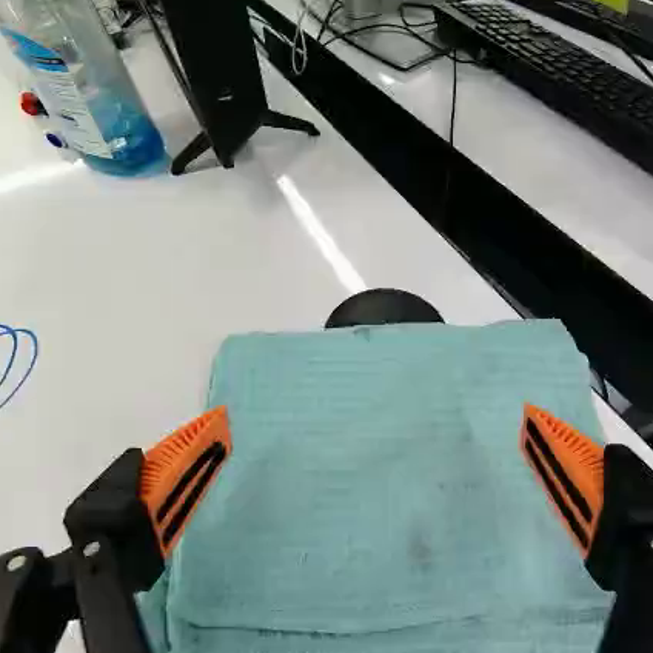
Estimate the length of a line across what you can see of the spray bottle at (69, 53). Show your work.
Physical size ≈ 6.8 cm
Edge pixels: (31, 73), (107, 35)
Apparent size = √((107 − 31)² + (73 − 35)²) = 85 px
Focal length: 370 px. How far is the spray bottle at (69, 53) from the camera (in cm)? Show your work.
Distance from the camera = focal length × physical size ÷ apparent size = 370 × 6.8 ÷ 85 = 29.6 cm
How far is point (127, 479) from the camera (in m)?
0.12
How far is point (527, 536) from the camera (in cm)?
17.7
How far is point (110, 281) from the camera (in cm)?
28.5
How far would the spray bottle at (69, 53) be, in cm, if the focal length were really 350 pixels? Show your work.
Distance from the camera = focal length × physical size ÷ apparent size = 350 × 6.8 ÷ 85 = 28.0 cm
